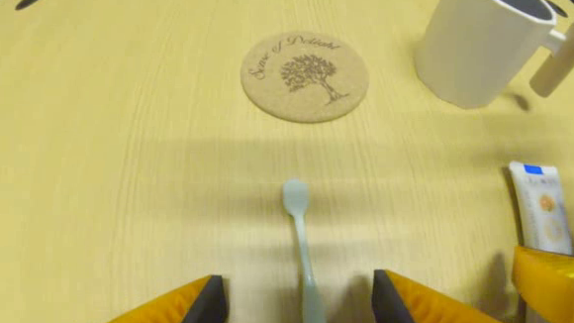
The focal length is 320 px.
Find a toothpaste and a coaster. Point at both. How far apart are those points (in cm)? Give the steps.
Toothpaste: at (538, 186), depth ≈ 17.6 cm
Coaster: at (305, 75), depth ≈ 23.2 cm
Offset across the image ≈ 19.0 cm
Depth offset = 23.2 − 17.6 = 5.6 cm
Straight-line distance = √(offset across the image² + depth offset²) = √(19.0² + 5.6²) = 19.8 cm
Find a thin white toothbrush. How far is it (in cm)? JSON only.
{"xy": [296, 206], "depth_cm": 18.0}
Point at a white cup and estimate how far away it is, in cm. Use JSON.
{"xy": [494, 21], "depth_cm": 15.4}
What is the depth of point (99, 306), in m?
0.143
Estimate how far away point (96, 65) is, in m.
0.236
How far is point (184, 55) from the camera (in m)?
0.243
